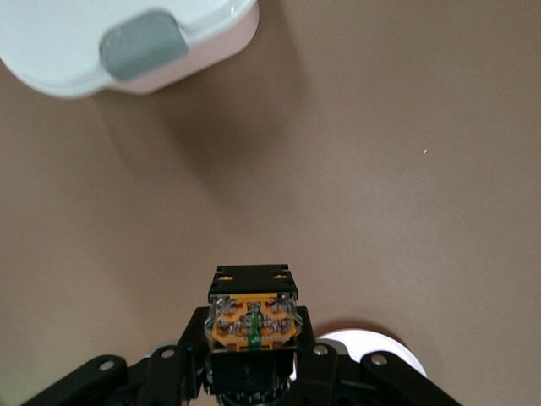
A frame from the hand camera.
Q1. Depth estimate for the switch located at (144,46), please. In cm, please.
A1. 24.3 centimeters.

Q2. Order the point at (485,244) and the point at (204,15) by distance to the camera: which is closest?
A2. The point at (204,15).

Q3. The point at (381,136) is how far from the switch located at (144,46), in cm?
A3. 27.1 centimeters.

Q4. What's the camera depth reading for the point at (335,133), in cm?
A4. 39.3 centimeters.

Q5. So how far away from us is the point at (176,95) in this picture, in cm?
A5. 40.4 centimeters.

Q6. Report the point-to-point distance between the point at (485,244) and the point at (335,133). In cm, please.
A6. 22.7 centimeters.

